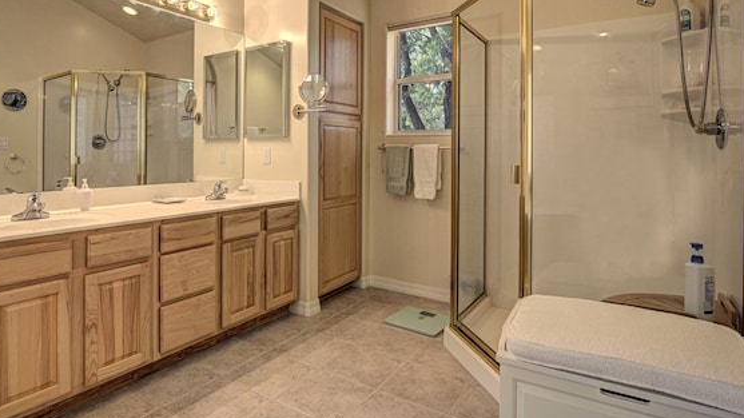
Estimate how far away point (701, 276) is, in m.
1.733
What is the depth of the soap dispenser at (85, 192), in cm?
224.8
